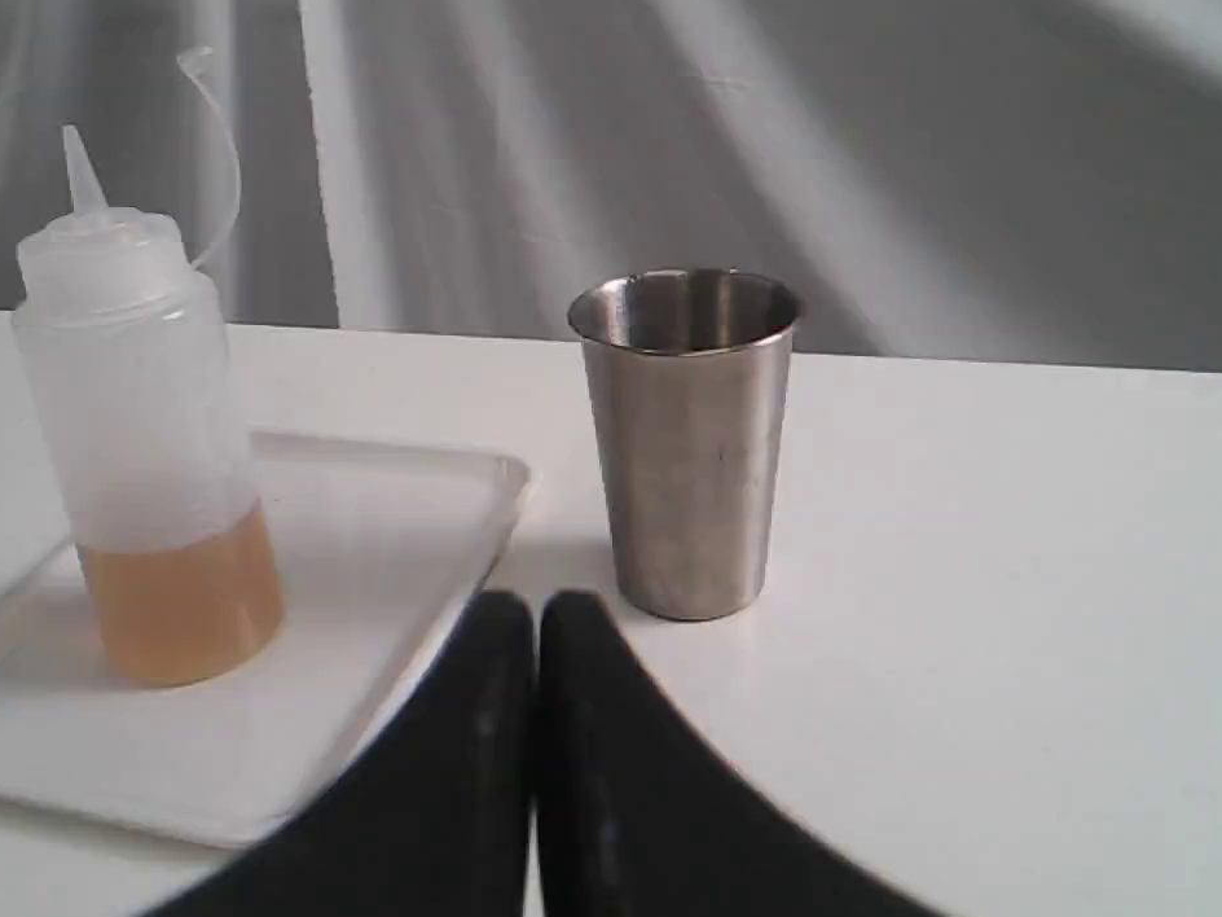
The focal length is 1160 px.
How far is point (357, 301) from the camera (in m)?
1.428
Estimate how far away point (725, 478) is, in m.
0.434
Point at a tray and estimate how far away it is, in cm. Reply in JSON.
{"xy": [192, 762], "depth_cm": 40.8}
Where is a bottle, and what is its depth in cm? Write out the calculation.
Location: (117, 321)
Edges: (42, 424), (229, 381)
Span in the image = sqrt((229 - 42)**2 + (424 - 381)**2) = 192 px
True span ~ 6.6 cm
Depth = focal length * true span / span in the image = 1160 * 6.6 / 192 = 39.9 cm
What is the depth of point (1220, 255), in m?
1.087
